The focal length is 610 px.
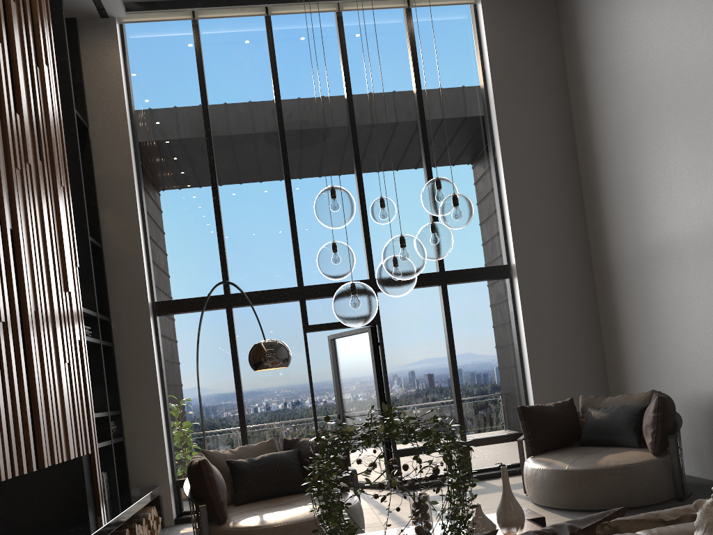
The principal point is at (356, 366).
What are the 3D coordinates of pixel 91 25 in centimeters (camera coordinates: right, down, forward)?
(-298, -384, 686)

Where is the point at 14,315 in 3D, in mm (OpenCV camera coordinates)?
(-2205, -328, 3935)

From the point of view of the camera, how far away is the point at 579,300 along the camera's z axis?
7.35m

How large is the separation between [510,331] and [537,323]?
362 mm

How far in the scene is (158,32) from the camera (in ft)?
23.6

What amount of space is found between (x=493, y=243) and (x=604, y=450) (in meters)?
3.02

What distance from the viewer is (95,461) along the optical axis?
517cm

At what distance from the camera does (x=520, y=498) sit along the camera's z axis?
5.94m

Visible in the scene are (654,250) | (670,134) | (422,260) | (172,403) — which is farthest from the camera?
(172,403)

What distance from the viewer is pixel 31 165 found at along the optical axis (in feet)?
14.8

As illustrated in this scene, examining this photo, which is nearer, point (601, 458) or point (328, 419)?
point (328, 419)

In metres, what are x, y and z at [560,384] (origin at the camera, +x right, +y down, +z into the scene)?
(2.44, 0.21, 7.29)

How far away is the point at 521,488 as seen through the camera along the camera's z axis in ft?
20.9

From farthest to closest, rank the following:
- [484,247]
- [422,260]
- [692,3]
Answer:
[484,247] → [692,3] → [422,260]

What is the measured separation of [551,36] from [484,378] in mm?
4255

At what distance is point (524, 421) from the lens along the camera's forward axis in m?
6.01

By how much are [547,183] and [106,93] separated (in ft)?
17.1

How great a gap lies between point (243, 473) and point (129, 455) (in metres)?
2.15

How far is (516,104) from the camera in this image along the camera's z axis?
7362 mm

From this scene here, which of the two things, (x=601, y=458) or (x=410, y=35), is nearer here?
(x=601, y=458)

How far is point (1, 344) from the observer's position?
12.2ft

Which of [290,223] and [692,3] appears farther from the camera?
[290,223]

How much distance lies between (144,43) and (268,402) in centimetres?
448
